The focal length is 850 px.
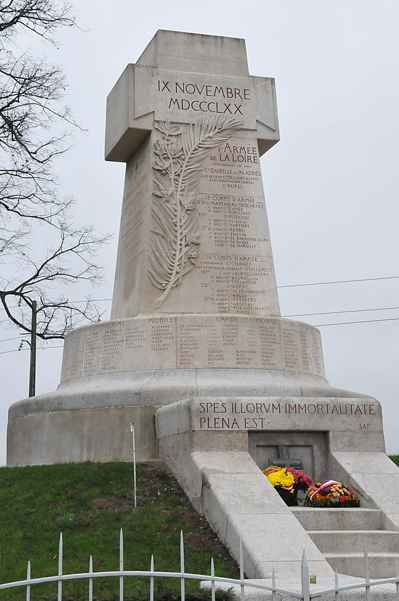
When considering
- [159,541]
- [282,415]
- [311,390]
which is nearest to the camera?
[159,541]

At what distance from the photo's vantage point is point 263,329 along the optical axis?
14047 mm

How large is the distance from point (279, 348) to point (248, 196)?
294 cm

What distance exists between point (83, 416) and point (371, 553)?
530cm

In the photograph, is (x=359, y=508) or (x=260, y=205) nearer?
(x=359, y=508)

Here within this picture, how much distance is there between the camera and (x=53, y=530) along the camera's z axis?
9422 millimetres

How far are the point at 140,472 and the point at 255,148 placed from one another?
682 cm

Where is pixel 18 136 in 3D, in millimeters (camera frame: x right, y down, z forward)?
(-3747, -3388, 17500)

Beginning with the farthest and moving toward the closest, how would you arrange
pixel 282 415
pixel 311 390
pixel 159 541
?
pixel 311 390 > pixel 282 415 > pixel 159 541

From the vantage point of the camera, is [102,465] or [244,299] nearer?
[102,465]

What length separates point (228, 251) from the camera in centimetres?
1482

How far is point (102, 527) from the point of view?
9.45 meters

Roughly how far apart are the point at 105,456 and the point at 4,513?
280 centimetres

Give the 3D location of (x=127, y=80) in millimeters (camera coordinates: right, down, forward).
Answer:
(-1315, -4005, 15406)

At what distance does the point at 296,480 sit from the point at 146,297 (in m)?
4.80

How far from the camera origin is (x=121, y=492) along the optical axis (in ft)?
35.1

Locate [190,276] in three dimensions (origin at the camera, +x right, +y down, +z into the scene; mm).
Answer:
(-161, -414, 14539)

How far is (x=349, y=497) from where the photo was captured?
10516 millimetres

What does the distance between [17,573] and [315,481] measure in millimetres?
4817

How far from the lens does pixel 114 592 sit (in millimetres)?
7172

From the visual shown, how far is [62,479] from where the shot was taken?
1127 cm

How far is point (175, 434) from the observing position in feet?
38.0
